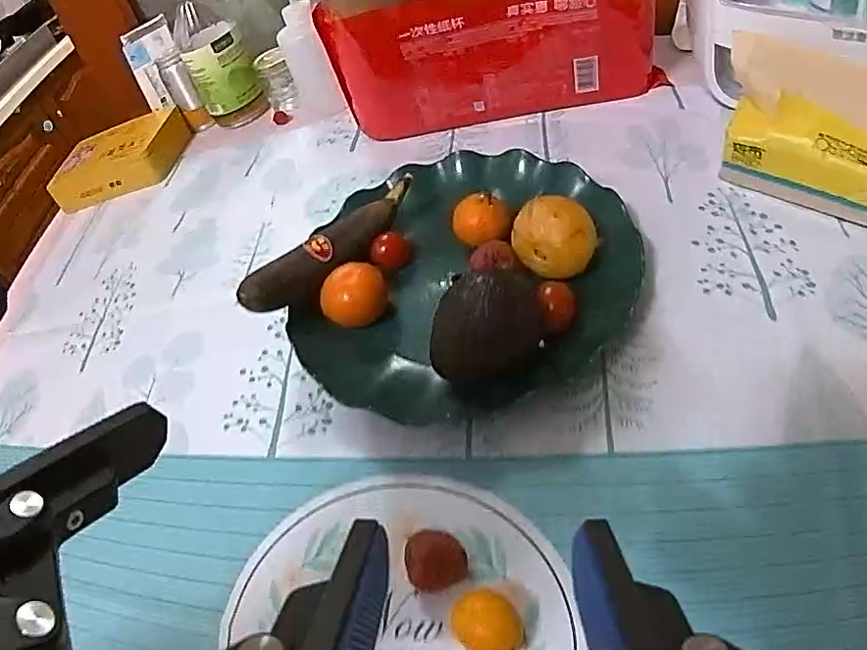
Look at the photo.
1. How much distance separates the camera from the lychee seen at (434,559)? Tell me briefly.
From where the picture was taken, the lychee seen at (434,559) is about 282mm away.
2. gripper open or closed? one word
open
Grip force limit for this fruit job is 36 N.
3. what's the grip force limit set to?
36 N
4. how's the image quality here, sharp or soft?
a bit soft and grainy
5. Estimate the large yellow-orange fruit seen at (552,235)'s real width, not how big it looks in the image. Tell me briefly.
The estimated width of the large yellow-orange fruit seen at (552,235) is 56mm.
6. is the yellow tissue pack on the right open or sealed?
open, tissue sticking out
